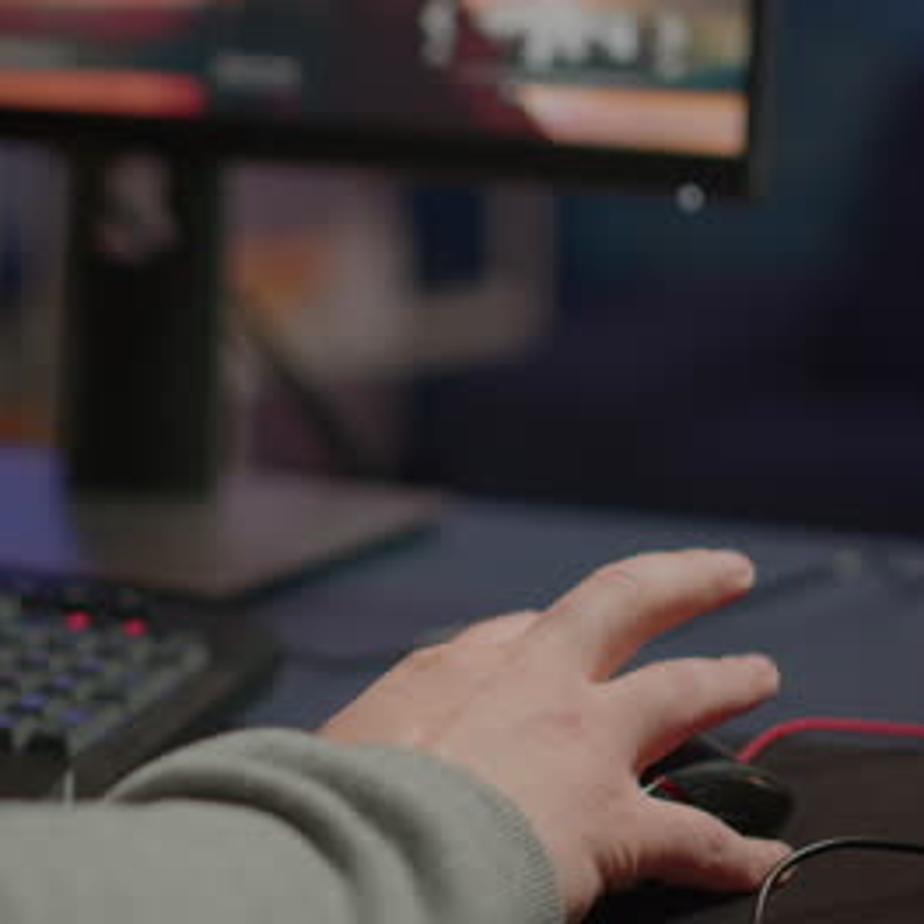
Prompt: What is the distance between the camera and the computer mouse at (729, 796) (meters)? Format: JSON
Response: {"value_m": 1.14}

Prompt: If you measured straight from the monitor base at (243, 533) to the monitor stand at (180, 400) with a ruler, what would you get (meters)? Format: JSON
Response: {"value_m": 0.10}

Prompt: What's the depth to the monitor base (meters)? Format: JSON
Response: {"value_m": 1.49}

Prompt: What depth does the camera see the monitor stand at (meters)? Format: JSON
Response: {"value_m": 1.56}

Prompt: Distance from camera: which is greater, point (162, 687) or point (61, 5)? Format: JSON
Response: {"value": "point (61, 5)"}

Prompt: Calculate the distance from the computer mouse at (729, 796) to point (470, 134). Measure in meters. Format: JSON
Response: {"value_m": 0.38}

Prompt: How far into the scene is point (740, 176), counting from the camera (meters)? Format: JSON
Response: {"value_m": 1.37}

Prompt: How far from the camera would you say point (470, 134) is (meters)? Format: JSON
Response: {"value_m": 1.42}

